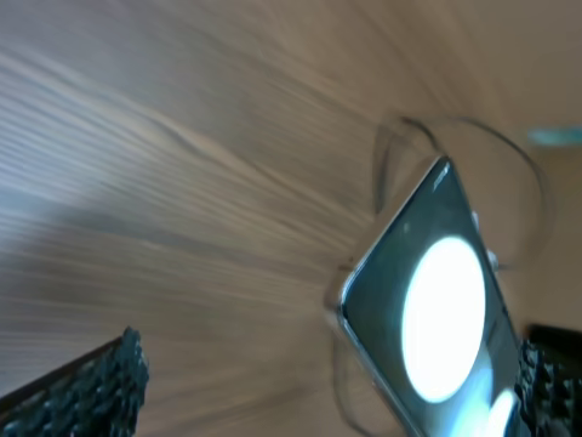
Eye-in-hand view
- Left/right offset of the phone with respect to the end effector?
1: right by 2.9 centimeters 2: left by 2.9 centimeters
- 1
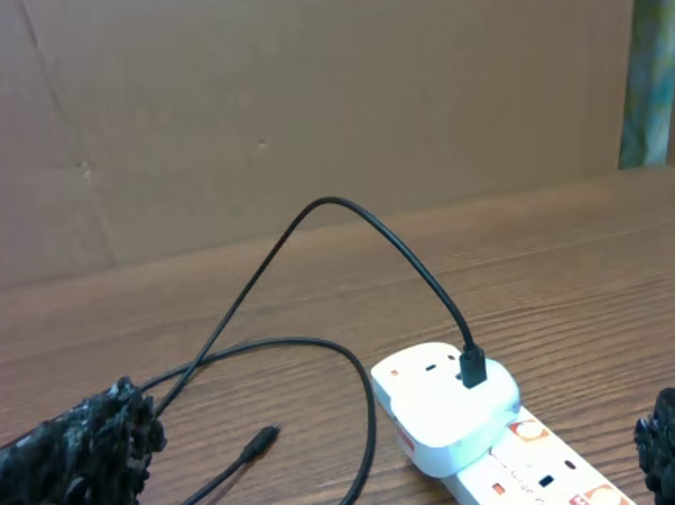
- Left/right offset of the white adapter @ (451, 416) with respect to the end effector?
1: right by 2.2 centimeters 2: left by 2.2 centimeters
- 1
